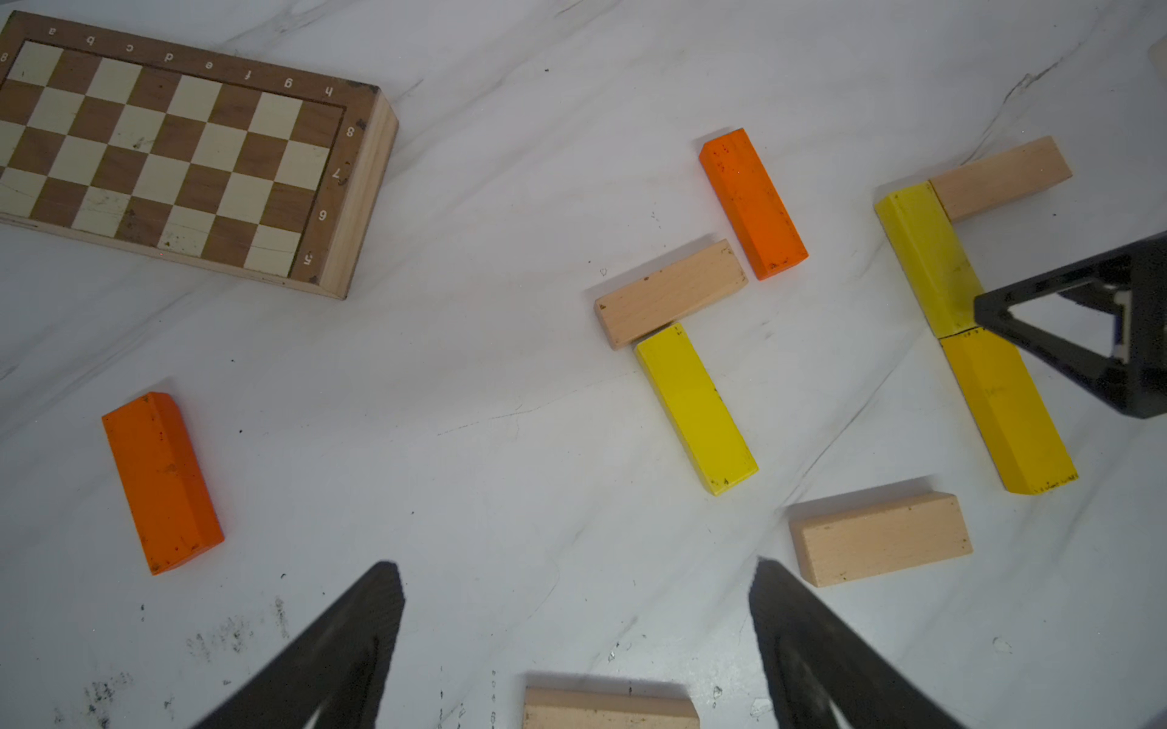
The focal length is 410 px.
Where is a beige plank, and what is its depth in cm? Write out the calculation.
Position in the image: (909, 533)
Edges: (797, 556), (963, 520)
Size in the image = √((963 - 797)² + (556 - 520)²) = 170 px
Actual size ≈ 9.1 cm
Depth = focal length · actual size / size in the image = 410 · 9.1 / 170 = 21.9 cm
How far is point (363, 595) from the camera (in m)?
0.081
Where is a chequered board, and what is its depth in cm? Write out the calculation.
Position in the image: (143, 155)
Edges: (139, 243), (176, 73)
Size in the image = √((176 - 139)² + (243 - 73)²) = 174 px
Actual size ≈ 10.1 cm
Depth = focal length · actual size / size in the image = 410 · 10.1 / 174 = 23.8 cm
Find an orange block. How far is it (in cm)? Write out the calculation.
Position in the image: (168, 497)
Edges: (134, 400), (188, 559)
Size in the image = √((188 - 134)² + (559 - 400)²) = 168 px
Actual size ≈ 8.8 cm
Depth = focal length · actual size / size in the image = 410 · 8.8 / 168 = 21.5 cm
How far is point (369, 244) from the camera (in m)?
0.261
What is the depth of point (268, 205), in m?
0.232
